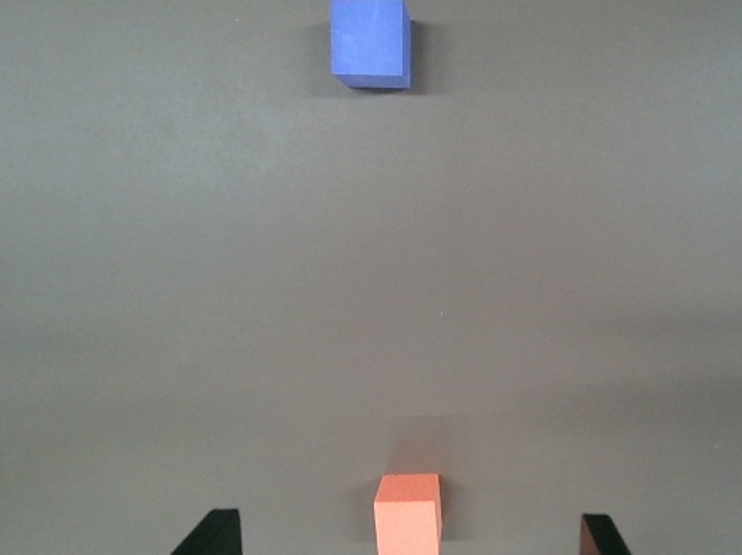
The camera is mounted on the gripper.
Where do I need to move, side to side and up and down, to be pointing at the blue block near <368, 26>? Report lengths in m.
0.054 metres left and 0.256 metres up
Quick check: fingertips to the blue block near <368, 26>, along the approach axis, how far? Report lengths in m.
About 0.330 metres
